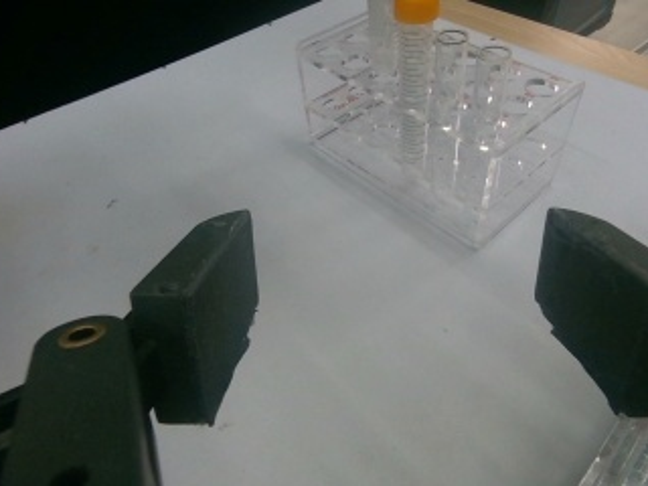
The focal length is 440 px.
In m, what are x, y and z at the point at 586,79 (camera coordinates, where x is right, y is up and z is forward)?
(0.222, 0.138, 0.351)

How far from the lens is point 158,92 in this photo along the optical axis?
0.405 m

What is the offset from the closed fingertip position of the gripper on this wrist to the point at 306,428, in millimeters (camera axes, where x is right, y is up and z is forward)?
(-27, -76, 85)

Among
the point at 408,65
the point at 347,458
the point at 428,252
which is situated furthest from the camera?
the point at 428,252

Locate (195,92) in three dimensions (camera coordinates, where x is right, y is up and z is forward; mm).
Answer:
(-112, 133, 399)

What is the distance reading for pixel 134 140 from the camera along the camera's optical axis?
1.172 ft

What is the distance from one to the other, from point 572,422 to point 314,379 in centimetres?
11.6

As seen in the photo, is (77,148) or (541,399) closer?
(541,399)

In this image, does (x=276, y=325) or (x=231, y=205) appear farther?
(x=231, y=205)

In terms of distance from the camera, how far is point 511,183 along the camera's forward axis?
24.1 cm

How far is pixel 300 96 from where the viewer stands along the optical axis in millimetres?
379

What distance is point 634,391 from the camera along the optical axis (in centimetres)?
7.0

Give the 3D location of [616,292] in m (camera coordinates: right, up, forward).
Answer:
(0.051, -0.009, 0.072)

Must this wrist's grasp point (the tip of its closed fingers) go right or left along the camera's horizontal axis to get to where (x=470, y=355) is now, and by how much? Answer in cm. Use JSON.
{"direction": "right", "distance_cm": 5.2}

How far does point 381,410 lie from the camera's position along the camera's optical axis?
7.74 inches

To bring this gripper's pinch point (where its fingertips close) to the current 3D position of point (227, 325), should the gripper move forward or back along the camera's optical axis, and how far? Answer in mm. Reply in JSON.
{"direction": "back", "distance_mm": 25}

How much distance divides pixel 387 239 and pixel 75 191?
0.221m

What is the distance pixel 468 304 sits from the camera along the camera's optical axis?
0.742 ft

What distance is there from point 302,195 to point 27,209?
0.611 ft

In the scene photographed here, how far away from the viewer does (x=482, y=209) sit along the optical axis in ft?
0.764

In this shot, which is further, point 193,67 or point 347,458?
point 193,67

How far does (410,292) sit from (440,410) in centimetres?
6.5

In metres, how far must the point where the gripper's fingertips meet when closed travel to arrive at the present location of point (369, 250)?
0.148

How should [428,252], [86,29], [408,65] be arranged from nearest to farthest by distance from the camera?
[408,65] → [428,252] → [86,29]

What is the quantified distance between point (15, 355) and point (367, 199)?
0.210m

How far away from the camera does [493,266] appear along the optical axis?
24.0 centimetres

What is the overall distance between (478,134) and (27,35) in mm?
455
